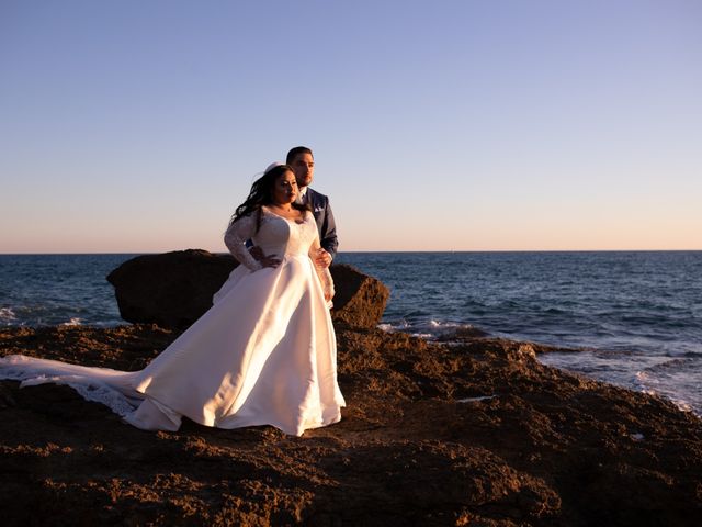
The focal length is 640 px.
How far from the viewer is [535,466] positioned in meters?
4.13

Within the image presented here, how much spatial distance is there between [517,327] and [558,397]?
40.8 ft

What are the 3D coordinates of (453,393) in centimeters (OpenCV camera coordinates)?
(101, 129, 637)

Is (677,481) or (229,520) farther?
(677,481)

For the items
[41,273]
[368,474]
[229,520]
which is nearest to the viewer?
[229,520]

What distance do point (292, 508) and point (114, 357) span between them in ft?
13.7

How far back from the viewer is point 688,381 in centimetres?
991

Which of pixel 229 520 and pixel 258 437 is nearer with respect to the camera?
pixel 229 520

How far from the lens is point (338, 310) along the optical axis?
1052 cm

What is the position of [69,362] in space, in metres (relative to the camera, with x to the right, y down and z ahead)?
(-2.78, 0.98, 6.36)

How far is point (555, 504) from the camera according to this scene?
361 cm

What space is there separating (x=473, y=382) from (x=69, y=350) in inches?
168

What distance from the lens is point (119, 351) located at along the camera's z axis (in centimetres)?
700

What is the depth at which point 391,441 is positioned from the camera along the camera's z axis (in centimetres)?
449

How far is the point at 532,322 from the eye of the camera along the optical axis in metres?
19.7

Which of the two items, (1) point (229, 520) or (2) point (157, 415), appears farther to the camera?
(2) point (157, 415)

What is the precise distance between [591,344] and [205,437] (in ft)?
39.8

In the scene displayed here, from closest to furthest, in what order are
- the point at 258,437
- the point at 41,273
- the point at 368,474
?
the point at 368,474 → the point at 258,437 → the point at 41,273

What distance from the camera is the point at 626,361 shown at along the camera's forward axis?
38.9 ft

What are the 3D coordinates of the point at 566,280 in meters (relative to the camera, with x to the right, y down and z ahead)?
(15.29, 1.21, 45.66)

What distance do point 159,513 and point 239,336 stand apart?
183 cm

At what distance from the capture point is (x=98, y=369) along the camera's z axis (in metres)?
5.62

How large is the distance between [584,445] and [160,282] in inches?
353
